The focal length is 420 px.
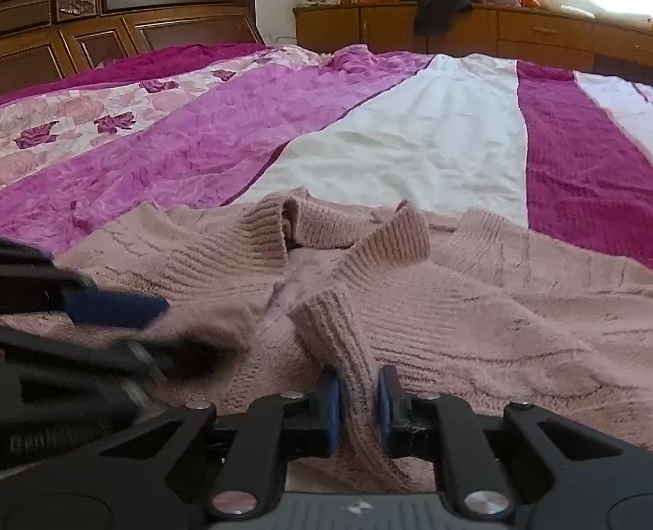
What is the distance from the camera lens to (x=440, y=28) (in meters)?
1.988

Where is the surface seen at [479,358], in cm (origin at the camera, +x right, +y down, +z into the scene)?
(5.8, 3.6, 15.3)

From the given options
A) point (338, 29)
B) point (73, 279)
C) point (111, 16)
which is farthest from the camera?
point (338, 29)

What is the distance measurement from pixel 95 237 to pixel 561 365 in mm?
336

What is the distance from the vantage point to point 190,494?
0.067m

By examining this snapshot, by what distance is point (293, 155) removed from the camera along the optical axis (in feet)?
1.650

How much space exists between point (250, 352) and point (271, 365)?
0.012 metres

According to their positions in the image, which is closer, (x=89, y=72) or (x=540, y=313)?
(x=540, y=313)

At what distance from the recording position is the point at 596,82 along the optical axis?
0.964 m

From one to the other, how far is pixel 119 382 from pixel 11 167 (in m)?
0.673

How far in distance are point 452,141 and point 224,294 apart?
0.413 metres

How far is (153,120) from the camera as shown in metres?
0.788

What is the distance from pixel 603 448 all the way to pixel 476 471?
2.7 centimetres

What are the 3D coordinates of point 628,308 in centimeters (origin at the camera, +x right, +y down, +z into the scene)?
(19.0, 2.7, 22.0)

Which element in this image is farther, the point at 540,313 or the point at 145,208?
the point at 145,208

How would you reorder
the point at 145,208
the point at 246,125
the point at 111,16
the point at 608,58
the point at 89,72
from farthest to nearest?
the point at 608,58 → the point at 111,16 → the point at 89,72 → the point at 246,125 → the point at 145,208

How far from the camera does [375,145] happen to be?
51.9 cm

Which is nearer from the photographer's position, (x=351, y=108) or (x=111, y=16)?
(x=351, y=108)

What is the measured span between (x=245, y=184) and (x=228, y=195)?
3.2 cm

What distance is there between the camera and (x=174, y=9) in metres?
1.361

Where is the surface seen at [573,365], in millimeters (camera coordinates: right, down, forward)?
(85, 35, 128)

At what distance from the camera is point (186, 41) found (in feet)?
4.568

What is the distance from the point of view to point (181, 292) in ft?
0.739
